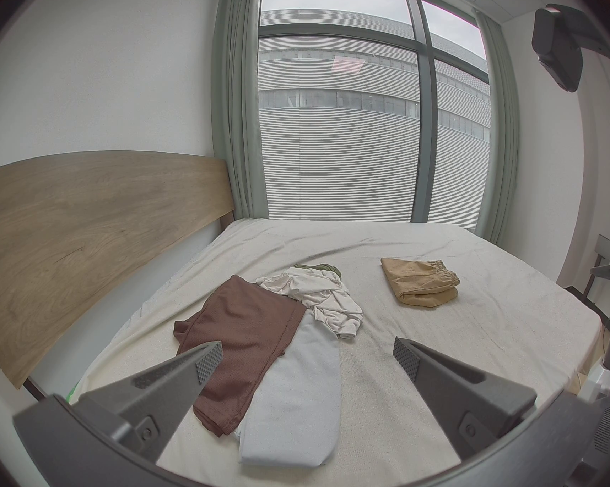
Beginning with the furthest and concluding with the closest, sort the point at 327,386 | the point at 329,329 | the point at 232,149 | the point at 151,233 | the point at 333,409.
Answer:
the point at 232,149
the point at 151,233
the point at 329,329
the point at 327,386
the point at 333,409

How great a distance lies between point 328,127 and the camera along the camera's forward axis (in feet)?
4.274

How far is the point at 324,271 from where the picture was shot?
24.03 inches

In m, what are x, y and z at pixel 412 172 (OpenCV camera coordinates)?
(0.941, -0.635, 1.431)

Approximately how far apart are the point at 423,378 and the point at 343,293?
0.455 metres

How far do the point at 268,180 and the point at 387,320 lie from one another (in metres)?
1.311

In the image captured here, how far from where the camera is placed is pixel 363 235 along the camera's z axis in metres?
1.061

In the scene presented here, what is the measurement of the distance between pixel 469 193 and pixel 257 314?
2.030 m

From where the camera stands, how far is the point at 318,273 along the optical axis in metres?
0.603

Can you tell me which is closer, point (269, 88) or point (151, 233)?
point (151, 233)

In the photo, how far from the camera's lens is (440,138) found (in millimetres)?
1217

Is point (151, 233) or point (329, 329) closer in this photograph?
point (329, 329)

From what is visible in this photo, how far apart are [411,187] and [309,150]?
94.7 centimetres

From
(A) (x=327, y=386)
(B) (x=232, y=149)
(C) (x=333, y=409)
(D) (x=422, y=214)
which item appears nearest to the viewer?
(C) (x=333, y=409)

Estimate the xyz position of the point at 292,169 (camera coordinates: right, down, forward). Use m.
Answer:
(-0.097, -0.583, 1.400)

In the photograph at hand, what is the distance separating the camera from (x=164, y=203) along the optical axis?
0.619 m

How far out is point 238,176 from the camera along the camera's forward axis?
1.254 metres

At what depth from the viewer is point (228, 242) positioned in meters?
0.939

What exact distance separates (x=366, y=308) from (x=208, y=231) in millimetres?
977

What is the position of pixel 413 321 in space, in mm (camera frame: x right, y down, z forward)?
(298, 211, 435)

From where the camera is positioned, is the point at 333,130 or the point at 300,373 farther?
the point at 333,130

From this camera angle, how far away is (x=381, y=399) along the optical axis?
9.97 inches

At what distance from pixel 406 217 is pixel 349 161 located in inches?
28.47
